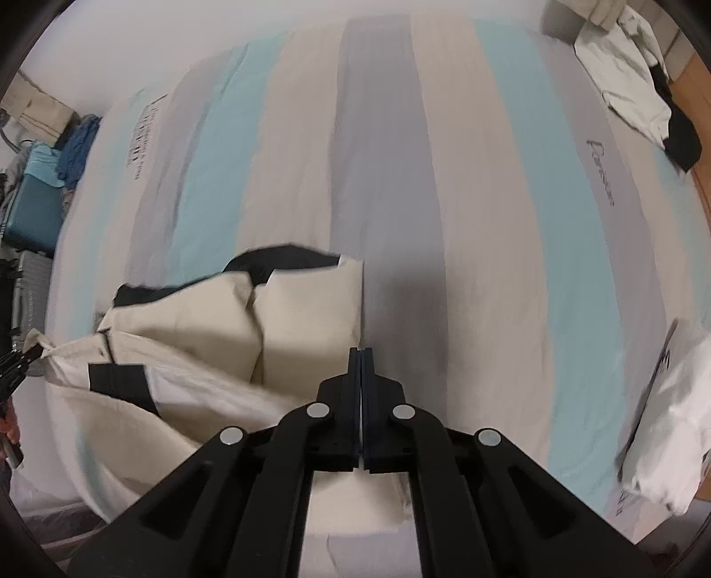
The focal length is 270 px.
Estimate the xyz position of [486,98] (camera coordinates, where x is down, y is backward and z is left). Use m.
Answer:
(-0.352, -0.390, -0.227)

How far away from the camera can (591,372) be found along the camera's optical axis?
0.278m

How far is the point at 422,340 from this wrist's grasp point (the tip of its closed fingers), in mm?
191

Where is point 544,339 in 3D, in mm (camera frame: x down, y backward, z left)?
(70, -294, -231)

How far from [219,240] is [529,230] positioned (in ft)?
1.474

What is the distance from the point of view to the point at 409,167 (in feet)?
1.207

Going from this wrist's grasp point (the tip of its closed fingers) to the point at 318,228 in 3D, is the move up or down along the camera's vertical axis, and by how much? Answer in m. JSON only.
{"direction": "up", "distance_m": 0.114}

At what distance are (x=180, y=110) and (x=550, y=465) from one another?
1018 millimetres

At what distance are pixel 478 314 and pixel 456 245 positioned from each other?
0.090 metres

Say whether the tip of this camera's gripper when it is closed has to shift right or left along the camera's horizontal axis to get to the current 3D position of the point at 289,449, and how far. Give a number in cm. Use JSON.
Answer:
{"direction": "left", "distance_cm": 2.1}

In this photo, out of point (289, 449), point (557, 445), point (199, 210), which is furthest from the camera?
point (199, 210)

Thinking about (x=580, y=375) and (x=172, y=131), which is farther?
(x=172, y=131)

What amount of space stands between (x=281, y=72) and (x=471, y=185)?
47.5cm

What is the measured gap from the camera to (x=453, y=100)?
1.293 ft

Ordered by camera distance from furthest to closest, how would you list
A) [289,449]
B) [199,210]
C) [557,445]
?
[199,210] → [557,445] → [289,449]

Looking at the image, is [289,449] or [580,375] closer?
[289,449]

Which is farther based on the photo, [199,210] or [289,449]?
[199,210]

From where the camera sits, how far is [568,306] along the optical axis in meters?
0.303

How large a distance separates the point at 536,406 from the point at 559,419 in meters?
0.051

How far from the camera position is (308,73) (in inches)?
17.23

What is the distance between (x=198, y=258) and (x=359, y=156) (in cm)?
28.9

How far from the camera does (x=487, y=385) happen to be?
0.289 metres

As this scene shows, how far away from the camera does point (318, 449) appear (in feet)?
0.219

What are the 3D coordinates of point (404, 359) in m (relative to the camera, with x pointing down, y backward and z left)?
(0.084, -0.302, -0.045)

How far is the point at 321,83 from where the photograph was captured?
428 millimetres

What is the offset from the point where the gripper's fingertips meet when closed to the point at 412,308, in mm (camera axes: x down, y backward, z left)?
(-10, -187, -53)

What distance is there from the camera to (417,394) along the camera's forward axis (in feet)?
0.957
